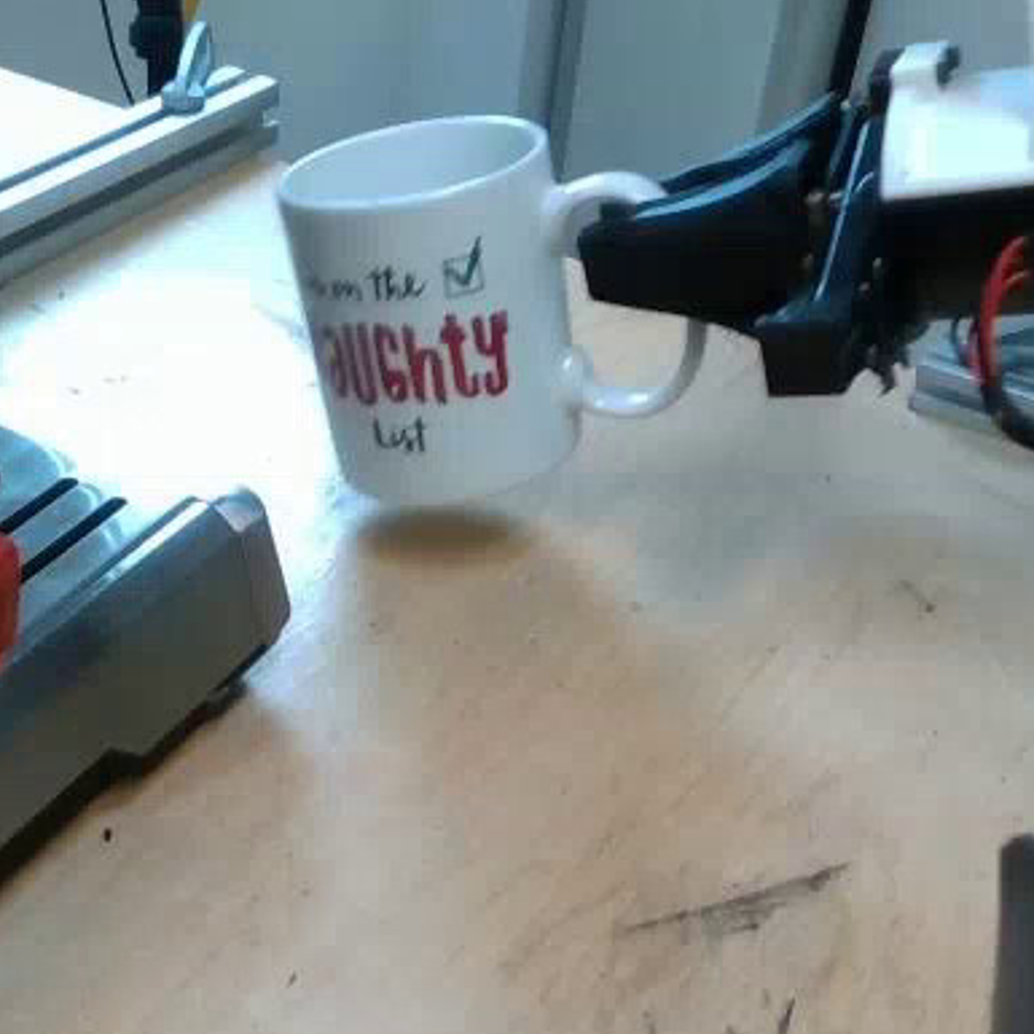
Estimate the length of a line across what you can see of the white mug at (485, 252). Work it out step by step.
Real size ≈ 11.2 cm
Endpoints: (452, 118), (541, 472)
Size in the image = √((541 - 452)² + (472 - 118)²) = 365 px
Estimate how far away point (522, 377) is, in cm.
48.2
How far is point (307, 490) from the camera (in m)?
0.55
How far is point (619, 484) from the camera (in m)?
0.56
